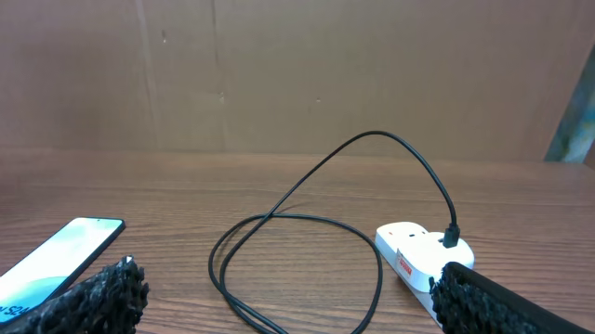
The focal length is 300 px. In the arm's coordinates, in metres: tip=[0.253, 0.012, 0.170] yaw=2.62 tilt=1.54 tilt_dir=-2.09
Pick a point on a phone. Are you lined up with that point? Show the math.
Phone: at (35, 281)
Spot straight below the gripper: below the picture
Gap right in the picture ≈ -0.272 m
Gap up in the picture ≈ 0.154 m
Picture right, in the arm's axes = (cos(yaw), sin(yaw)) = (cos(2.62), sin(2.62)) = (-0.867, 0.498)
Picture up, in the arm's axes = (-sin(yaw), cos(yaw)) = (-0.498, -0.867)
Move = gap right * picture right + gap up * picture up = -0.272 * (-0.867, 0.498) + 0.154 * (-0.498, -0.867) = (0.159, -0.269) m
Target = tip + move = (0.253, 0.012) + (0.159, -0.269) = (0.412, -0.257) m
Distance to move = sqrt(0.159^2 + (-0.269)^2) = 0.312 m
Lined up (within 0.02 m)? 0.312 >= 0.02, so no
